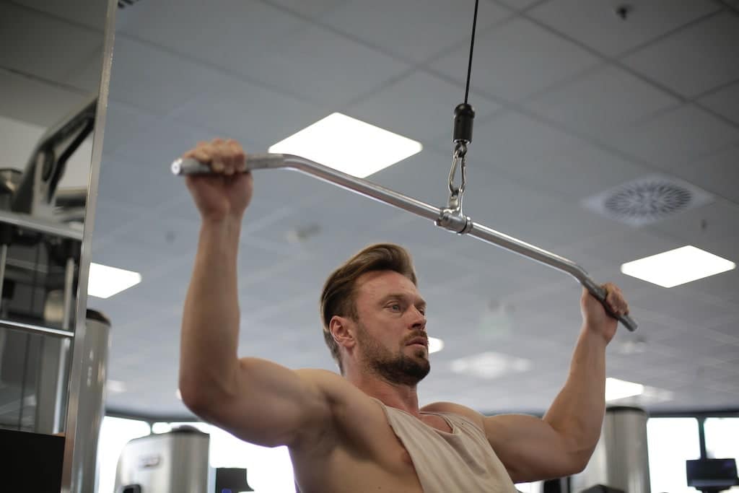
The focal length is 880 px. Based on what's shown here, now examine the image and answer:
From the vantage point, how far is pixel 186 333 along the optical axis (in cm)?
118

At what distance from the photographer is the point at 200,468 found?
10.3 feet

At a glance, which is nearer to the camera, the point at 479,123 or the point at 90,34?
the point at 90,34

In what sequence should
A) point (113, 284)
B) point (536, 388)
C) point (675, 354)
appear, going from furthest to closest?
point (536, 388) → point (675, 354) → point (113, 284)

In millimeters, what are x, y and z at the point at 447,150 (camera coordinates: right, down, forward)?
(372, -456, 4203)

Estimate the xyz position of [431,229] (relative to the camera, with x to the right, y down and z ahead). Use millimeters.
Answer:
(358, -96, 5137)

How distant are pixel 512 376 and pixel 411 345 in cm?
725

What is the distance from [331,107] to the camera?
12.6ft

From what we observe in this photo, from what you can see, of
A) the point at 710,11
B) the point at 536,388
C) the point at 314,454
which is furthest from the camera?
the point at 536,388

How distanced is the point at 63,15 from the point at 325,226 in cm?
328

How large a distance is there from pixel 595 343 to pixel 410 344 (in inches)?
20.7

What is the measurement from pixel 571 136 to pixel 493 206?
835 mm

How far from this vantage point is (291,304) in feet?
21.9

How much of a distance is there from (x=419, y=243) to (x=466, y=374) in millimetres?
3615

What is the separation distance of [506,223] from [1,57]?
347 centimetres

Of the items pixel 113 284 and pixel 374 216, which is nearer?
pixel 374 216

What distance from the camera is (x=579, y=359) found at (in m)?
2.01

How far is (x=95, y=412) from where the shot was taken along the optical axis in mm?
2588

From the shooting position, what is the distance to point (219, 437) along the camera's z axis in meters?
10.9

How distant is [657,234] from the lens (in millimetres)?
5145

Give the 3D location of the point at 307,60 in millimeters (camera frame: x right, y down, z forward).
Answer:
(-245, -737, 3514)

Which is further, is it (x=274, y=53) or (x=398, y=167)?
(x=398, y=167)

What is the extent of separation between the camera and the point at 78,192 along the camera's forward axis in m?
2.00
